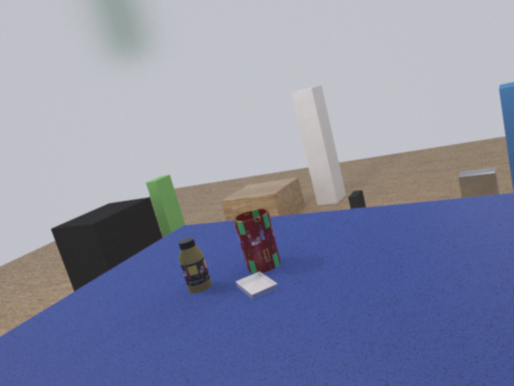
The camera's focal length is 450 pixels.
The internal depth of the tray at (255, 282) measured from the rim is 0.8 centimeters.
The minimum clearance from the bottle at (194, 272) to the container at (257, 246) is 7.3 centimeters.
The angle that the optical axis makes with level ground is 12 degrees.
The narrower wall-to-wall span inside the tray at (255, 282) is 4.5 centimeters.
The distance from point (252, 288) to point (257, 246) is 8.2 centimeters.
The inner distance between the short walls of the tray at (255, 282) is 7.4 centimeters.
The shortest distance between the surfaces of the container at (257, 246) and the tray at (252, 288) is 1.6 centimeters.
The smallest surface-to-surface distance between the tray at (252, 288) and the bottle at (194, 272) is 6.0 centimeters.
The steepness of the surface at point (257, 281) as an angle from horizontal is 1 degree.
